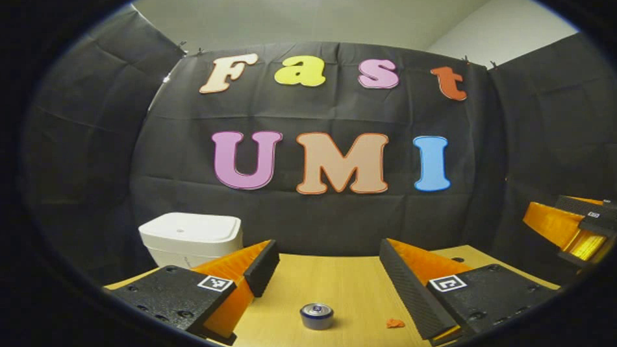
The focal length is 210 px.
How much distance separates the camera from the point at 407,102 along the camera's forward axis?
0.71 metres

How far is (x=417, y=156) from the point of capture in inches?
27.48

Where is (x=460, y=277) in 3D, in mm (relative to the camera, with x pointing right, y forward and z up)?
(66, 63, -57)

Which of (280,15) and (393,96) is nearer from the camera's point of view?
(393,96)

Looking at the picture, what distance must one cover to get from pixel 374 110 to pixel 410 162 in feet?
0.89

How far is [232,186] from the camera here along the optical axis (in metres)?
0.81

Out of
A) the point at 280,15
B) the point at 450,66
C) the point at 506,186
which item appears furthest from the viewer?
the point at 280,15

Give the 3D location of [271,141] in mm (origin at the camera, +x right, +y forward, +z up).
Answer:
(-146, 788, 140)

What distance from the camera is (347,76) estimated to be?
0.78 metres

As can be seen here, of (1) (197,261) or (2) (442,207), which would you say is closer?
(1) (197,261)

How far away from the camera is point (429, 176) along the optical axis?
688 millimetres

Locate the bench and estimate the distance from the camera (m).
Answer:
(339, 288), 0.531 m

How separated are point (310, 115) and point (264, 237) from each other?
0.59 metres

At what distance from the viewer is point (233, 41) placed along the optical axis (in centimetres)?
173.2

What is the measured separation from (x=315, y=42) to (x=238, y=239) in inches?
40.17

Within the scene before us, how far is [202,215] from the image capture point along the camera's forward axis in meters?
0.47

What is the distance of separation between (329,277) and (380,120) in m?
0.68

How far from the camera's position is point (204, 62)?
0.88 metres
